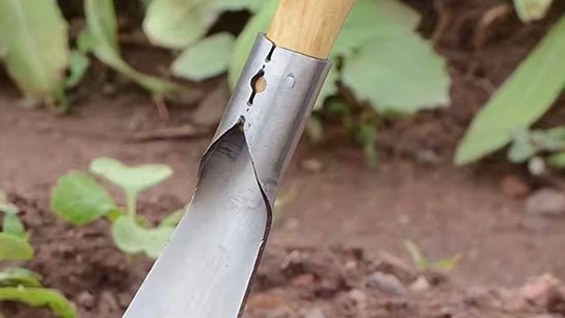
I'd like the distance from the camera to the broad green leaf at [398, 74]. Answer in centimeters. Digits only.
101.7

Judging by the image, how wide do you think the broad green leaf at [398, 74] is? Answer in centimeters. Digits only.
6.5

